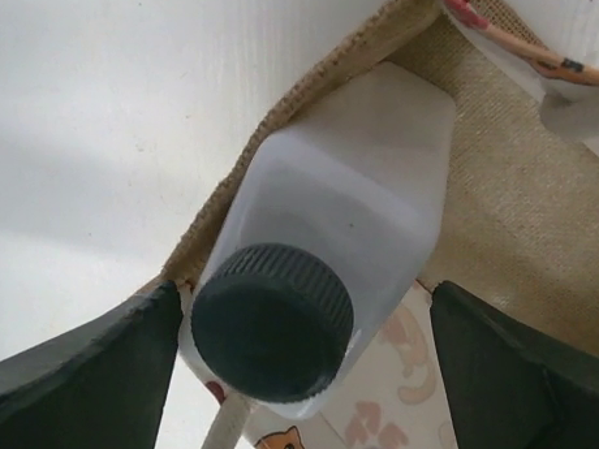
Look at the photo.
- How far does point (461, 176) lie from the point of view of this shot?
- ~10 inches.
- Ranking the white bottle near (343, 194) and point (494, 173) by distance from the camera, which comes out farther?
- Point (494, 173).
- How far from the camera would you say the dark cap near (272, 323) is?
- ~4 inches.
